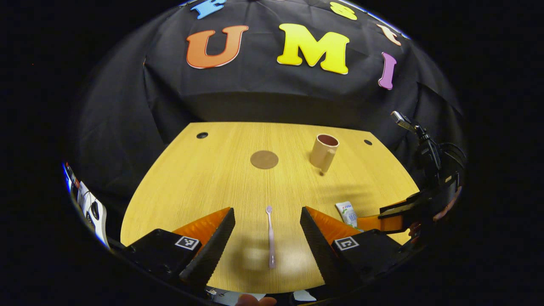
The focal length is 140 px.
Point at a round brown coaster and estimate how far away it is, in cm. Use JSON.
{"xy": [265, 160], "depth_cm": 43.8}
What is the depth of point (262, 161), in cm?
43.1
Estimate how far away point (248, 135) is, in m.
0.56
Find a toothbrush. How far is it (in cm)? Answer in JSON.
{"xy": [269, 207], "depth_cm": 30.0}
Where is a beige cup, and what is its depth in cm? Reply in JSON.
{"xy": [320, 149], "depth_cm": 38.9}
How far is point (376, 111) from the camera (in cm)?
63.1
